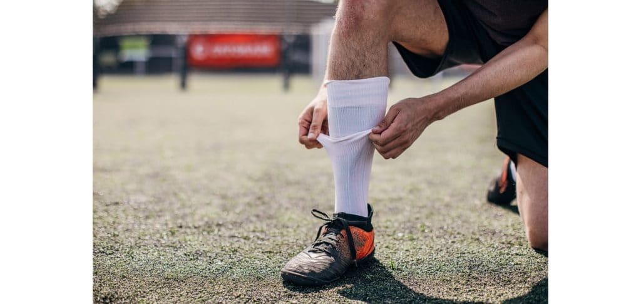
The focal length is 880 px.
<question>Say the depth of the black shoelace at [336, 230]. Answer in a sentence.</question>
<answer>The estimated depth of the black shoelace at [336, 230] from the camera is 5.7 ft.</answer>
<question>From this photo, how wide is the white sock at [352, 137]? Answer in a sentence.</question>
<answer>Measured across, the white sock at [352, 137] comes to 0.3 ft.</answer>
